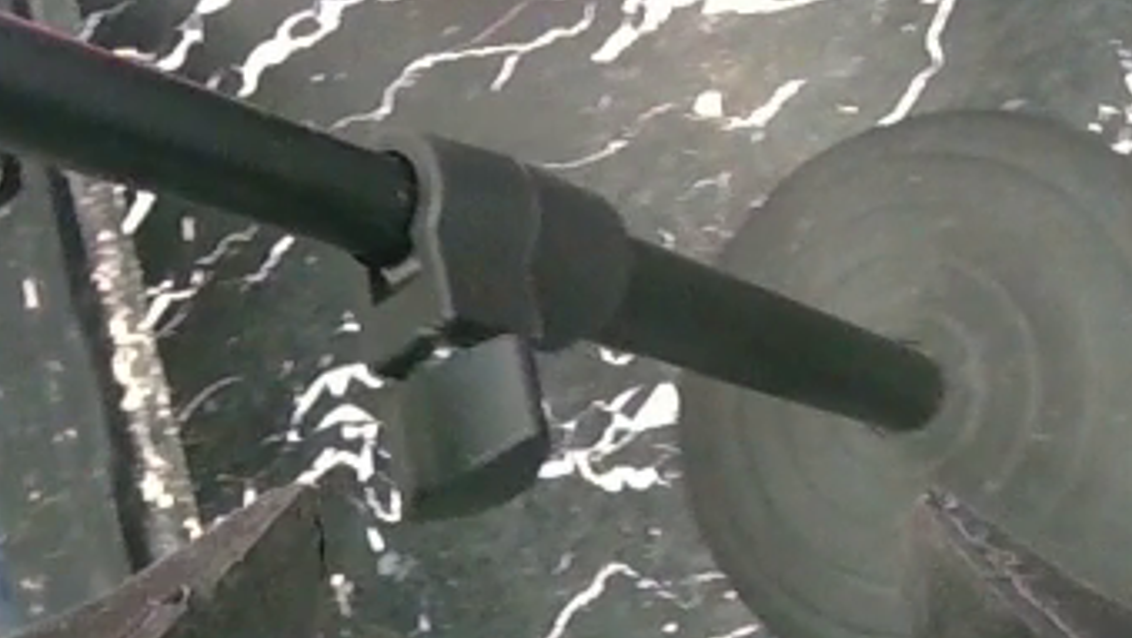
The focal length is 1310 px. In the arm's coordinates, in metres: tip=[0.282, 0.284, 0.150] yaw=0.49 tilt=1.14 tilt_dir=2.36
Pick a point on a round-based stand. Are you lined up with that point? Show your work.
Round-based stand: at (1000, 242)
Spot straight below the gripper: (973, 555)
Error right in the image ~ 0.011 m
Error up in the image ~ 0.060 m
Image right, in the arm's axes = (cos(yaw), sin(yaw)) = (cos(0.49), sin(0.49)) = (0.882, 0.471)
Image up, in the arm's axes = (-sin(yaw), cos(yaw)) = (-0.471, 0.882)
Move = error right * image right + error up * image up = 0.011 * (0.882, 0.471) + 0.060 * (-0.471, 0.882) = (-0.019, 0.058) m
Goal = tip + move = (0.282, 0.284) + (-0.019, 0.058) = (0.263, 0.342) m
Distance to move = sqrt((-0.019)**2 + 0.058**2) = 0.061 m
Lined up (within 0.02 m)? 0.061 >= 0.02, so no
